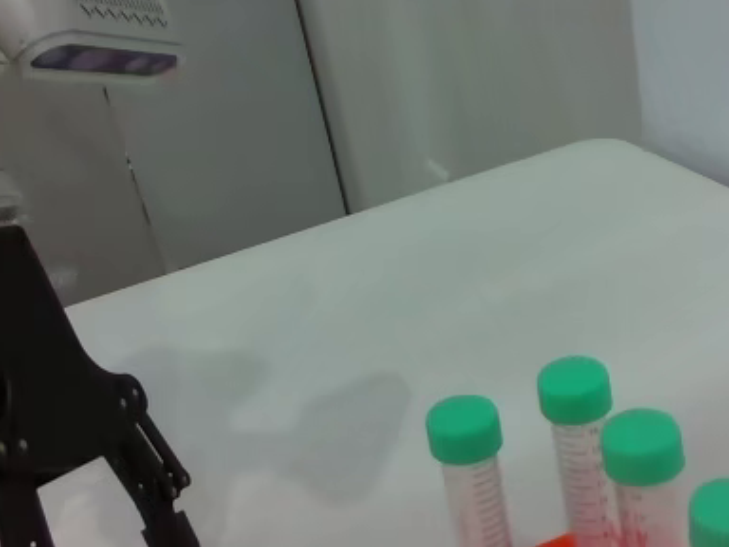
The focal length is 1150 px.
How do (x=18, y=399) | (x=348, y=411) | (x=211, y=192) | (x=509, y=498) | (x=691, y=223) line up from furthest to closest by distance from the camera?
1. (x=211, y=192)
2. (x=691, y=223)
3. (x=348, y=411)
4. (x=509, y=498)
5. (x=18, y=399)

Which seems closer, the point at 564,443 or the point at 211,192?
the point at 564,443

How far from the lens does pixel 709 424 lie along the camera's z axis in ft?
1.711

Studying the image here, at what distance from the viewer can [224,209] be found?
7.665 ft

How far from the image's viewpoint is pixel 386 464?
1.776ft

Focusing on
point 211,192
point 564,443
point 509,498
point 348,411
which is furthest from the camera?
point 211,192

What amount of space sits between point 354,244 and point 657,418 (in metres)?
0.459

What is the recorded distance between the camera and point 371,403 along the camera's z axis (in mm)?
589

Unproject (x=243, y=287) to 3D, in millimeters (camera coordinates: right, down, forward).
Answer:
(-77, 9, 736)

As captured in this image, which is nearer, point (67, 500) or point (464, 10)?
point (67, 500)

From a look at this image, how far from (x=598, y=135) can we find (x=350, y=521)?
0.852m

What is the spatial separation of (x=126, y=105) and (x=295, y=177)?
35.8cm

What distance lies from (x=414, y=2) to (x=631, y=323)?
1102 mm

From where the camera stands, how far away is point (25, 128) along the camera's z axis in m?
2.201

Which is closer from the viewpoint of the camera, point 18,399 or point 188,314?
point 18,399

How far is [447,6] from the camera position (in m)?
1.531

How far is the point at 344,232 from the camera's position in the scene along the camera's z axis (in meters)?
0.786

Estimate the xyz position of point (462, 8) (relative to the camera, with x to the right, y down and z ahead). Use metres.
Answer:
(0.127, -0.346, 1.488)

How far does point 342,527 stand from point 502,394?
0.381 feet

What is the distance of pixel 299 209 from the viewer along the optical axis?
236.3 cm

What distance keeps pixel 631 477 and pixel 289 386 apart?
12.84 inches

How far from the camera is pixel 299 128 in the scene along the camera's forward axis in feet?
7.473

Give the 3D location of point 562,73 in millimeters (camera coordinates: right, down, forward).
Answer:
(226, -229, 1297)
